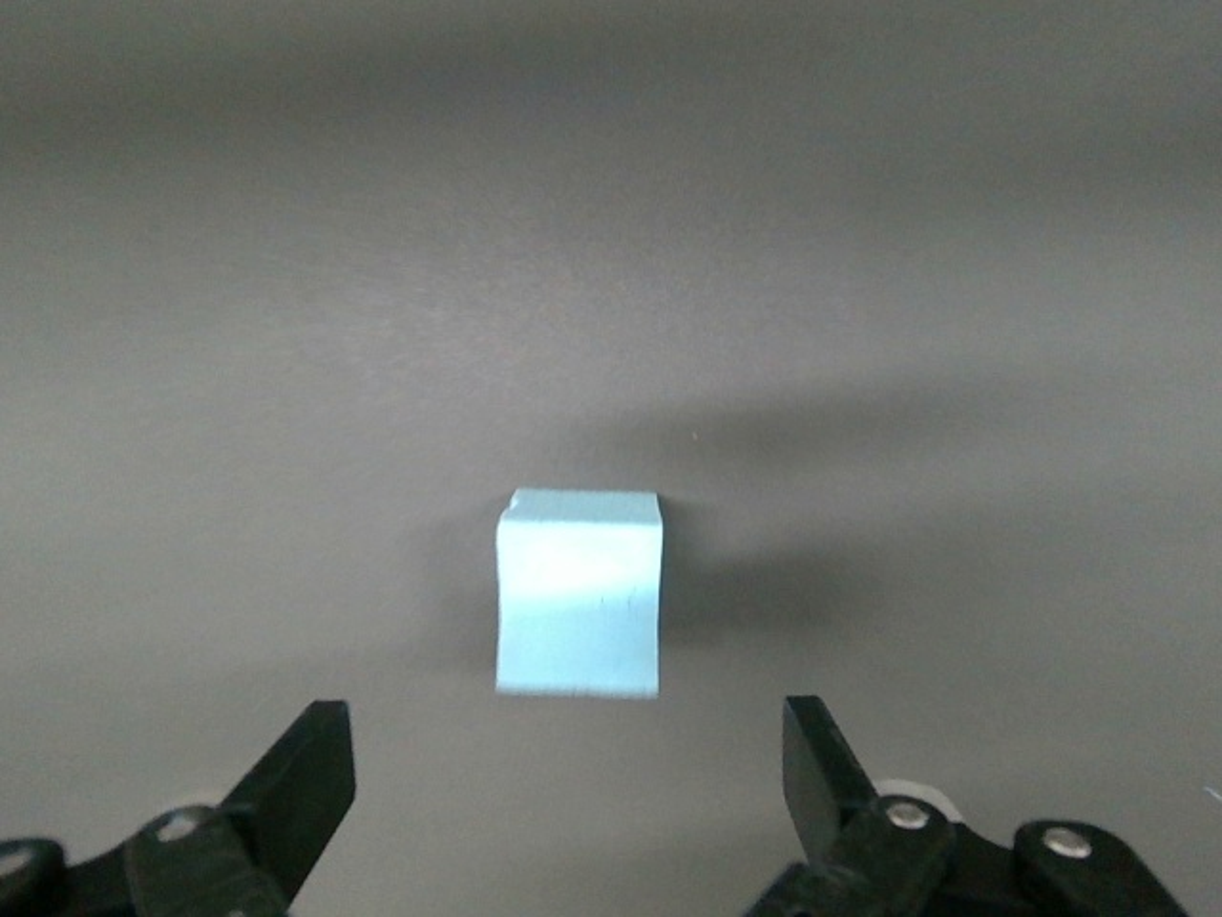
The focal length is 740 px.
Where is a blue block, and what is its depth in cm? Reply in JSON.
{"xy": [579, 553], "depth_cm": 25.4}
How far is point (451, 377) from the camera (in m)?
0.300
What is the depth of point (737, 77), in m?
0.283
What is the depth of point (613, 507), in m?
0.278
